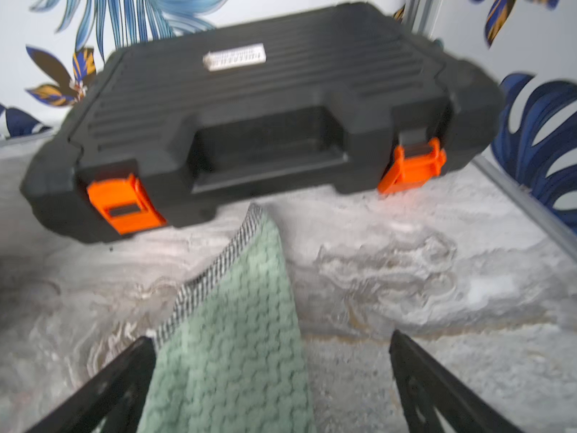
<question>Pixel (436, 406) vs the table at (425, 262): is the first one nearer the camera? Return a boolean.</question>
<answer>True</answer>
